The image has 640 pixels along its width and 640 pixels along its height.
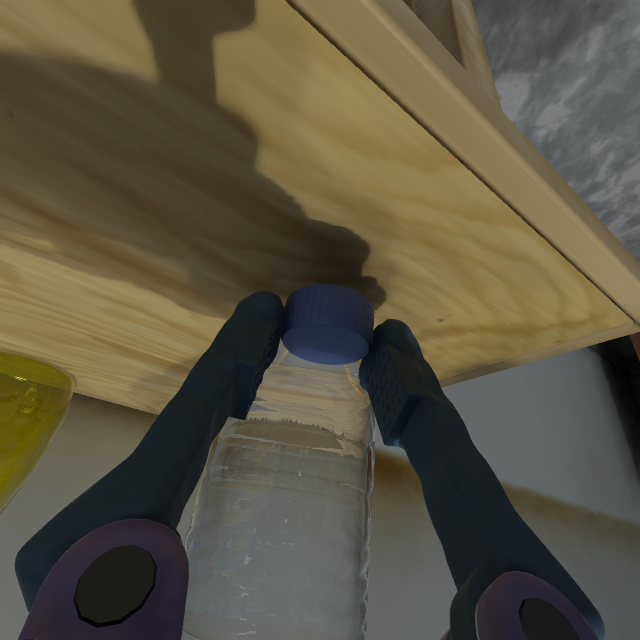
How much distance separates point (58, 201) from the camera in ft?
0.42

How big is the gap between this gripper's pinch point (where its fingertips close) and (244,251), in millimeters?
47

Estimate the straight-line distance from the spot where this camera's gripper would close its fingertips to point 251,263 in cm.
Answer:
4.4

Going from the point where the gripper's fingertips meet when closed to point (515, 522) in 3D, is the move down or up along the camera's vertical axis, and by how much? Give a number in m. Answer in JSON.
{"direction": "down", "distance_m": 0.034}

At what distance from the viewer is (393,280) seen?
14.4cm

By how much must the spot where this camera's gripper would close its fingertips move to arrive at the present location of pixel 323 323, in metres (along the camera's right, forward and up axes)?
(0.000, -0.021, 0.007)

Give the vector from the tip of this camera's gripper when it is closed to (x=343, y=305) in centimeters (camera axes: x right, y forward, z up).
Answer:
(0.7, -1.7, 1.3)

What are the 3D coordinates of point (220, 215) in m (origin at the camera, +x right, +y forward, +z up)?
(-0.035, 0.125, 0.037)

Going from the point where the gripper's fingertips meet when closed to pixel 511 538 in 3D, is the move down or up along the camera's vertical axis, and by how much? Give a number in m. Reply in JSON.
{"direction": "down", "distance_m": 0.035}

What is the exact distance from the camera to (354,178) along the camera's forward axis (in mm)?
106

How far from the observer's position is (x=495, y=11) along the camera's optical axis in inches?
24.16

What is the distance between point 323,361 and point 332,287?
0.03 metres

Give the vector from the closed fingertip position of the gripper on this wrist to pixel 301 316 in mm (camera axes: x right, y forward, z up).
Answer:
(-8, -18, 9)

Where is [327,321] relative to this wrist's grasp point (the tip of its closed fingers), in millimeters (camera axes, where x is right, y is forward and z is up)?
(1, -21, 7)

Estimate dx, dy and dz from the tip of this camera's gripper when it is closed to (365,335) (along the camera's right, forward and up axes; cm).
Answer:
(1.4, -1.5, 0.2)

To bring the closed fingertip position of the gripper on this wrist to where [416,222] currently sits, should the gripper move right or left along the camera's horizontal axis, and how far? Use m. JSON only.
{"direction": "right", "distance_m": 0.031}

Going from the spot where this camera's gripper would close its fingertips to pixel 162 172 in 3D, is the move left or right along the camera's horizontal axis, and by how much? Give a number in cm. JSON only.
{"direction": "left", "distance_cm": 5.2}

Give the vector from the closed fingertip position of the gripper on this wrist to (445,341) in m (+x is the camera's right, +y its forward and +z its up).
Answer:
(0.063, 0.044, -0.003)

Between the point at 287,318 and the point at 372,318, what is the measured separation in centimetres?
3.1

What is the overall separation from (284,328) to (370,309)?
32 mm
